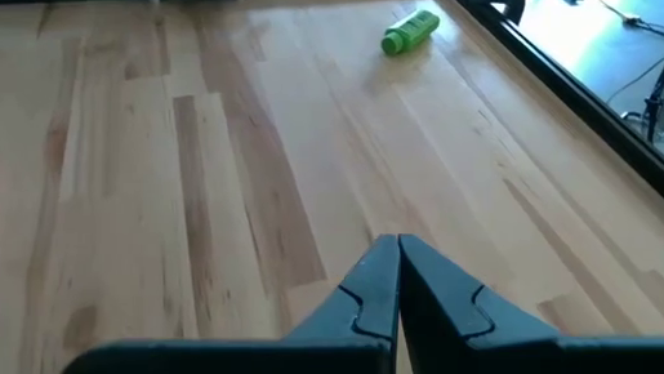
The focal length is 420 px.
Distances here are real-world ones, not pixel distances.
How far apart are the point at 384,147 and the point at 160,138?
200 mm

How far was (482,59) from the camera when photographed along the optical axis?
19.72 inches

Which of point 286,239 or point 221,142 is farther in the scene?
point 221,142

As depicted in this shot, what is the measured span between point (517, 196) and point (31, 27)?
0.546 metres

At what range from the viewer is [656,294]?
29.6cm

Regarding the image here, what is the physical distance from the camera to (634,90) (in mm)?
2017

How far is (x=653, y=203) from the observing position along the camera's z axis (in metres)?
0.357

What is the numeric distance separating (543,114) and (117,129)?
0.423 m

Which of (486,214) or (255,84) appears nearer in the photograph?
(486,214)

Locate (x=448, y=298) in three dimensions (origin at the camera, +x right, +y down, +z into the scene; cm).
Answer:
(1.9, 1.9, 6.9)

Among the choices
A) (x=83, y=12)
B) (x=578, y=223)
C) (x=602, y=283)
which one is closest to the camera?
(x=602, y=283)

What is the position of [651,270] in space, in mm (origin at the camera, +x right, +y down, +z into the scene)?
(252, 66, 310)

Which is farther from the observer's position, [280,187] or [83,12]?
[83,12]

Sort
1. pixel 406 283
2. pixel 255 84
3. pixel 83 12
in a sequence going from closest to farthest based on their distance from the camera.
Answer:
1. pixel 406 283
2. pixel 255 84
3. pixel 83 12

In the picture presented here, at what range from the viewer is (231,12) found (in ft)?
1.757

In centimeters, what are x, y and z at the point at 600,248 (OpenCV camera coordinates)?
(21.7, 5.0, 32.2)

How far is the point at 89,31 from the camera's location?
1.592 ft

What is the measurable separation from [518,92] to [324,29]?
25.0 centimetres

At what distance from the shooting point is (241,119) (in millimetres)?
401

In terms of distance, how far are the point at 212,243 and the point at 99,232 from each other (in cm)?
8.0

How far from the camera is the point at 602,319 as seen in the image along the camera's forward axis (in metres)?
0.282

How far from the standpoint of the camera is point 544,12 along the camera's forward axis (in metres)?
2.562
